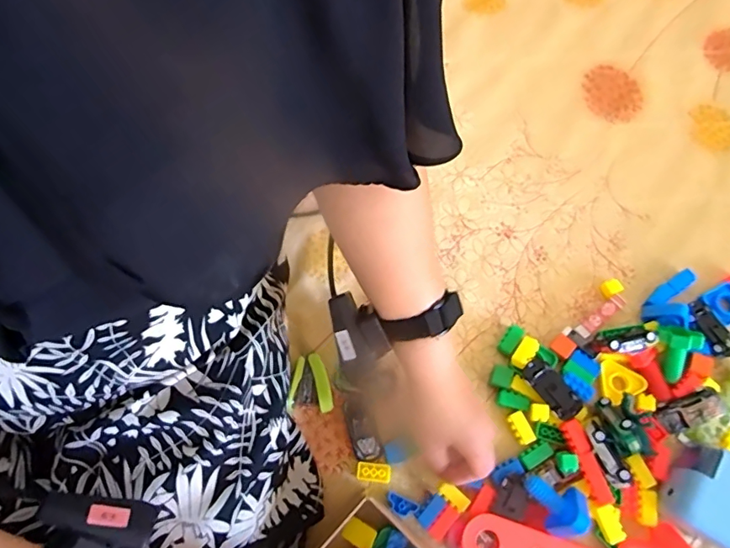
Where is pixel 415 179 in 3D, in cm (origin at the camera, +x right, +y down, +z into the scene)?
(3.0, -5.6, 29.4)

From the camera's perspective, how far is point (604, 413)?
19.59 inches

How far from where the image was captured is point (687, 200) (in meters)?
0.621

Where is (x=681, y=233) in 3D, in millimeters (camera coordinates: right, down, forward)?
(383, -49, 598)

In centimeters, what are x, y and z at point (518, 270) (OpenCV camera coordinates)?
(18.2, -0.4, 58.7)

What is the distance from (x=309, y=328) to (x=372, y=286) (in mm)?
192

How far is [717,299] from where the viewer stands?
563mm

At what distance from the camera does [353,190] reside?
0.343m

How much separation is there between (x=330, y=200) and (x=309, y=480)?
0.284m

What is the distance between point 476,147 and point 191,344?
42.7 centimetres

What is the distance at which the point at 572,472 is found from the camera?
0.488 m

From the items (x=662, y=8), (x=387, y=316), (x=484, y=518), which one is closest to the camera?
(x=387, y=316)

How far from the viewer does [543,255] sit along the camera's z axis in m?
0.592

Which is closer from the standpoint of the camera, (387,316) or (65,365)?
(65,365)

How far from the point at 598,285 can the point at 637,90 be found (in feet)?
0.957

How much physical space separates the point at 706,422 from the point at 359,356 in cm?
36.8

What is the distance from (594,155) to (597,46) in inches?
6.78

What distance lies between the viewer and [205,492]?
0.388 meters

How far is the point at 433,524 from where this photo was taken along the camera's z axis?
1.571 ft

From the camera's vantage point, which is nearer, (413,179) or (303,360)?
(413,179)

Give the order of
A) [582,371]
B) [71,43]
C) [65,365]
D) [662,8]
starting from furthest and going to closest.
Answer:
1. [662,8]
2. [582,371]
3. [65,365]
4. [71,43]

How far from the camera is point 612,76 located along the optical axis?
670mm

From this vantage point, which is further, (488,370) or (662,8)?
(662,8)
